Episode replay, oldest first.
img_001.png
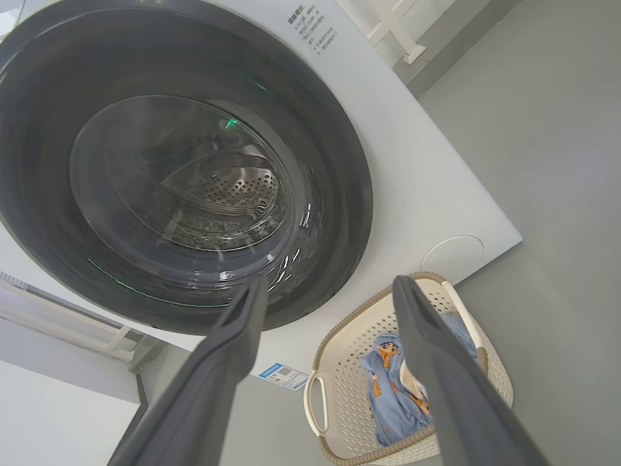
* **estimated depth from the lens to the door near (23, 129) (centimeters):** 35
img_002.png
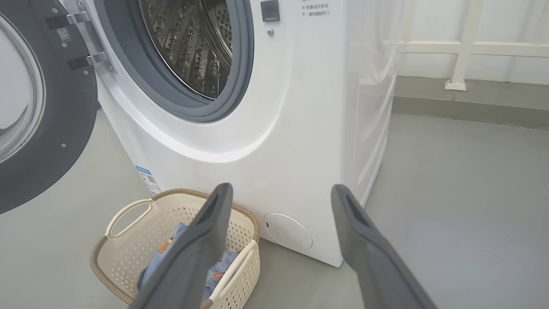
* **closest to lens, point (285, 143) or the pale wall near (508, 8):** point (285, 143)
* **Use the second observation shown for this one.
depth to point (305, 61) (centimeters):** 30
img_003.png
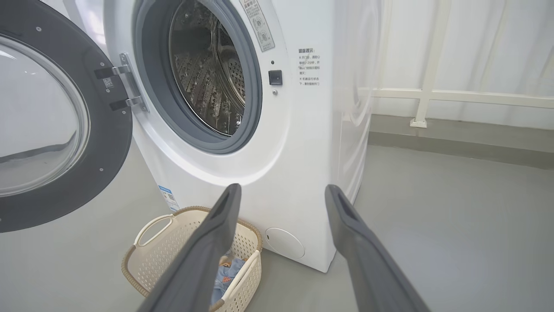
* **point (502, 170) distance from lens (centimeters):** 80
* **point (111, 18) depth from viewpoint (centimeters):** 44
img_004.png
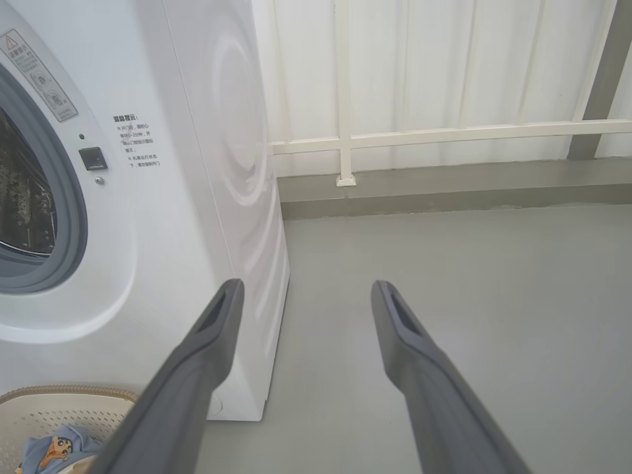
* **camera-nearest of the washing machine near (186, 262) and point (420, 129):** washing machine near (186, 262)
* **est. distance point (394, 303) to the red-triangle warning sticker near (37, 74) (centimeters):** 37
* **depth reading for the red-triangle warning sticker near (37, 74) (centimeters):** 28
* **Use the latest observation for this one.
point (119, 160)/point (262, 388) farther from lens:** point (262, 388)
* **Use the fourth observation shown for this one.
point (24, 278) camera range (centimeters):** 40
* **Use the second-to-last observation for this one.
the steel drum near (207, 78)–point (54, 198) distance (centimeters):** 54
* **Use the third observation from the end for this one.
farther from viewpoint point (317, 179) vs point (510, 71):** point (510, 71)
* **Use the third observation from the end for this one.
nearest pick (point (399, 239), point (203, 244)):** point (203, 244)
